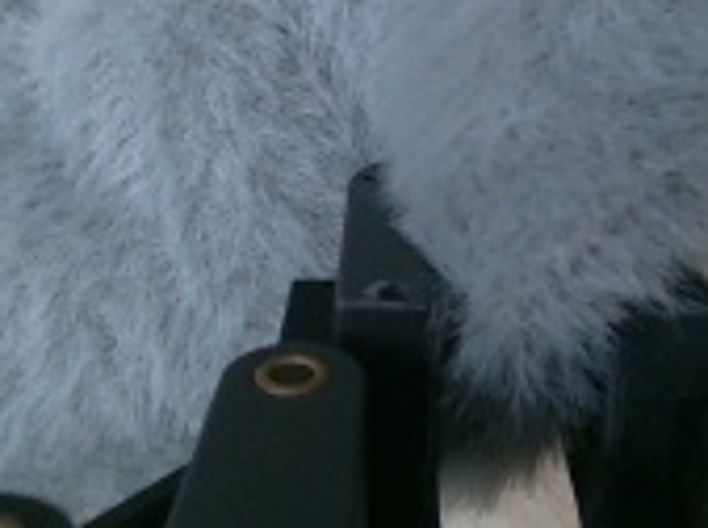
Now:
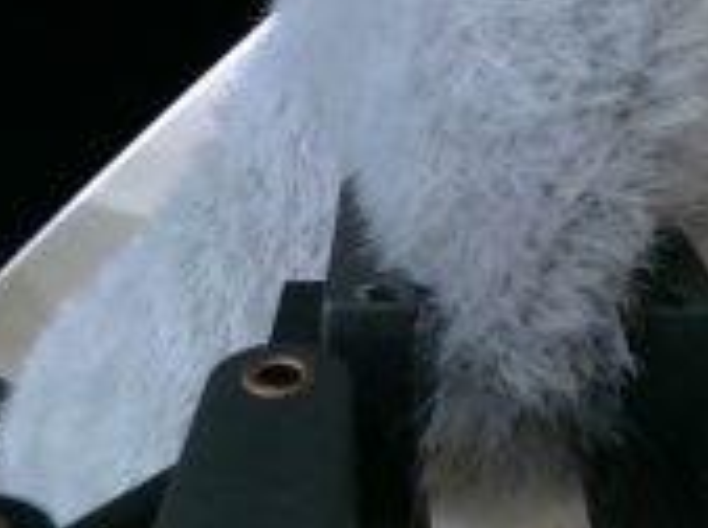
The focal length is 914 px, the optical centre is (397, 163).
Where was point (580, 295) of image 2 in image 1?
moved
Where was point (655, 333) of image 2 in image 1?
on the gripper
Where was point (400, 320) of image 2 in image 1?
on the gripper
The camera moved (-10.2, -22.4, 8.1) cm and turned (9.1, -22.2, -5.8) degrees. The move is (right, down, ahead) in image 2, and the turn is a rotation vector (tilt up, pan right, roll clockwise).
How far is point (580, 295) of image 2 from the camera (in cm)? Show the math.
Same point in image 1: it moved, so can't triangulate
Estimated depth ≈ 7.9 cm
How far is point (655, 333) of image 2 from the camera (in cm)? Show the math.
Same point in image 1: it moves with the camera, so can't triangulate
Estimated depth ≈ 7.5 cm
